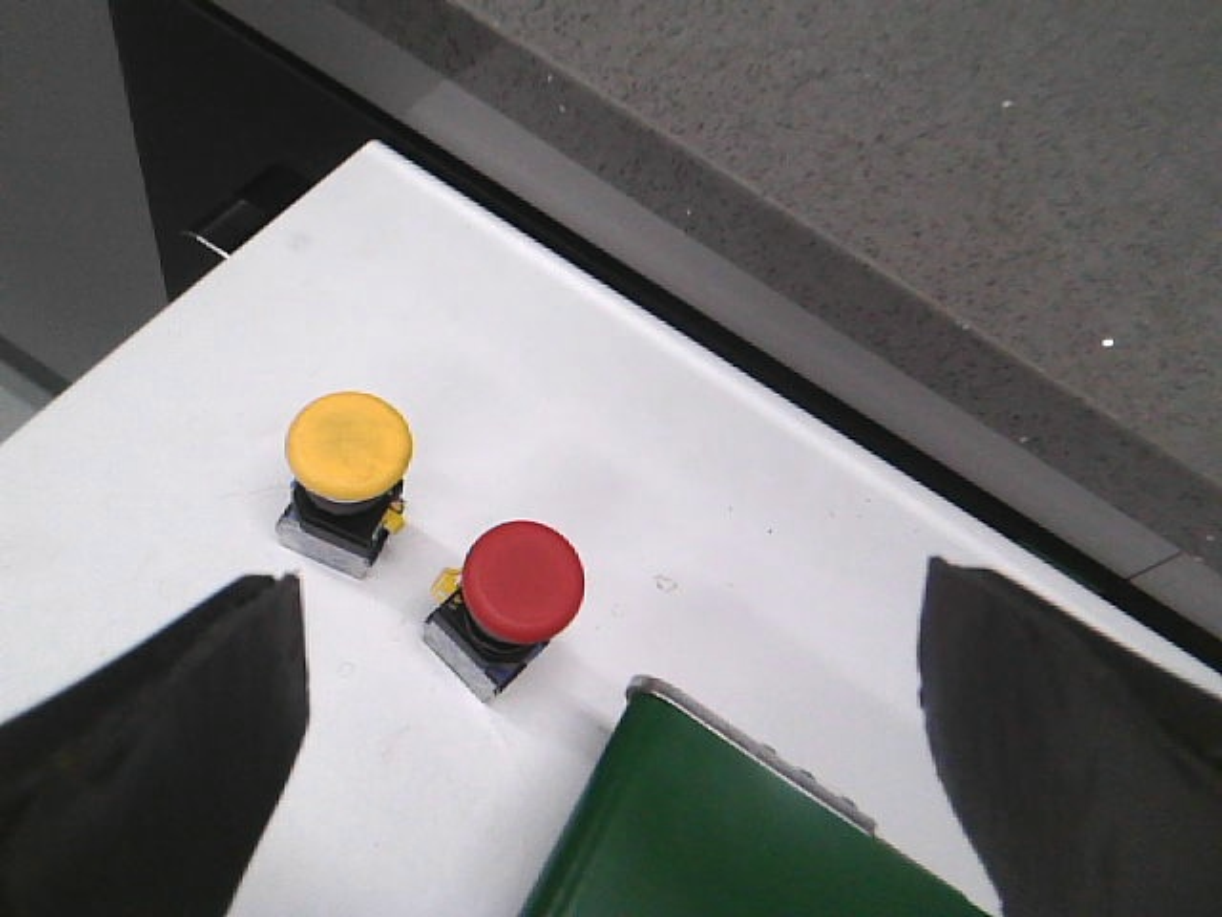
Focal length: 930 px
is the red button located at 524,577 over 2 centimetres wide Yep
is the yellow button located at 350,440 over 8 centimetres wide Nope
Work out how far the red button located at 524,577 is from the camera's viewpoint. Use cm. 28.6 centimetres
